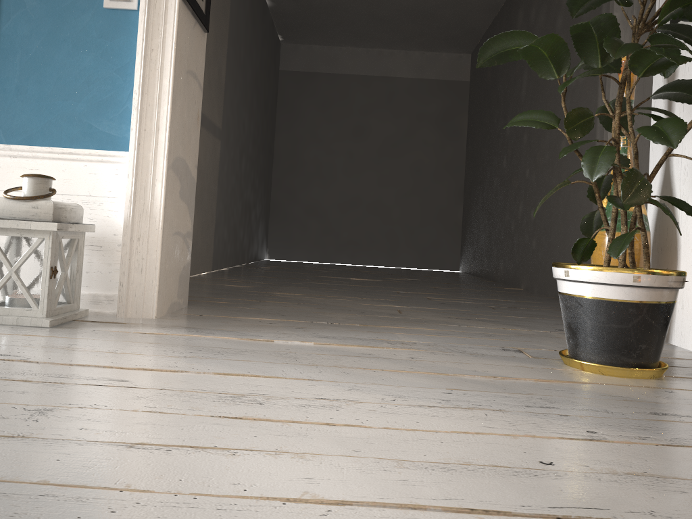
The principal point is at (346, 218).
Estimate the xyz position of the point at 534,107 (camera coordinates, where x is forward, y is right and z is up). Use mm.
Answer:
(5127, 1620, 956)

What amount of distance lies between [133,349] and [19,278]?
0.56 m

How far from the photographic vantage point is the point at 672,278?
1.59 m

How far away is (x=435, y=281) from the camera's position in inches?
216

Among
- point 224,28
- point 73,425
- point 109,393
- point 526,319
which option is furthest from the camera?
point 224,28

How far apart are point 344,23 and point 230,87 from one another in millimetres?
2721

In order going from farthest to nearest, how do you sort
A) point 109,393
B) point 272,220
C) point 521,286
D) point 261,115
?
point 272,220 → point 261,115 → point 521,286 → point 109,393

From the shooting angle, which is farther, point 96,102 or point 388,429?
point 96,102

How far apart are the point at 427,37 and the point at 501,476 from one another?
7412mm

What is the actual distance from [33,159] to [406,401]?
5.58ft

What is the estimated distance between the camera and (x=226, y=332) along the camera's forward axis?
193cm

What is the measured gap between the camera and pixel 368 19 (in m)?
7.20

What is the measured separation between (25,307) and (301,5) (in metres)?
5.74

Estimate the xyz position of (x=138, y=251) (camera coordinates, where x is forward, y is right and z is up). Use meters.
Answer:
(2.15, -0.74, -0.12)

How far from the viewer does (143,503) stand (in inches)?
27.6

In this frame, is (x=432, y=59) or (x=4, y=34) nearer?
(x=4, y=34)

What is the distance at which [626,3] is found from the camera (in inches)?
71.0

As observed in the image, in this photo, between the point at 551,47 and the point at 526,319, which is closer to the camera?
the point at 551,47

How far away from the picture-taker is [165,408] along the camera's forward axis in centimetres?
108

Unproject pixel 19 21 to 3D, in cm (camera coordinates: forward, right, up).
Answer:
(222, -121, 73)

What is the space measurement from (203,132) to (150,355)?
10.1ft

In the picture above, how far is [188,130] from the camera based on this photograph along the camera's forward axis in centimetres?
241

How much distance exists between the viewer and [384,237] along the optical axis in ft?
26.8
